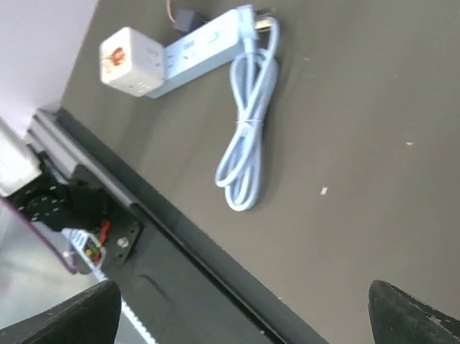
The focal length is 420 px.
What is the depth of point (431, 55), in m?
0.358
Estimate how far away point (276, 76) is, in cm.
44.4
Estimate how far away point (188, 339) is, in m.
0.495
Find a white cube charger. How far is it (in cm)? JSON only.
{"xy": [130, 58], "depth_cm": 47.6}
